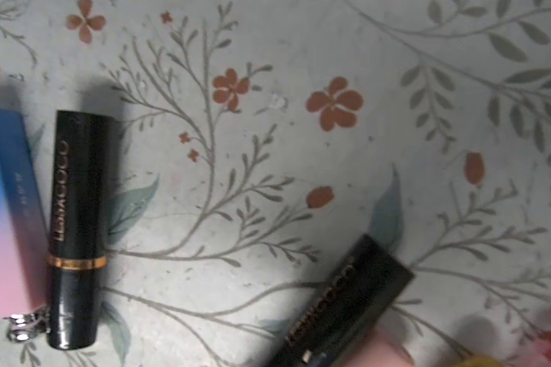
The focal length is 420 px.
(1) Scanning the photo from the right edge inward, does the lipstick tube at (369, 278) show up earlier than the black lipstick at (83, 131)?
(a) no
(b) yes
Solution: (b) yes
(2) Suppose a caption reads 'the lipstick tube appears on the right side of the black lipstick'. Is the caption correct?
(a) yes
(b) no
Solution: (a) yes
(3) In OpenGL-style texture coordinates with v = 0 at the bottom of the image, which has the greater v, the black lipstick or the lipstick tube?
(a) the lipstick tube
(b) the black lipstick
Solution: (b) the black lipstick
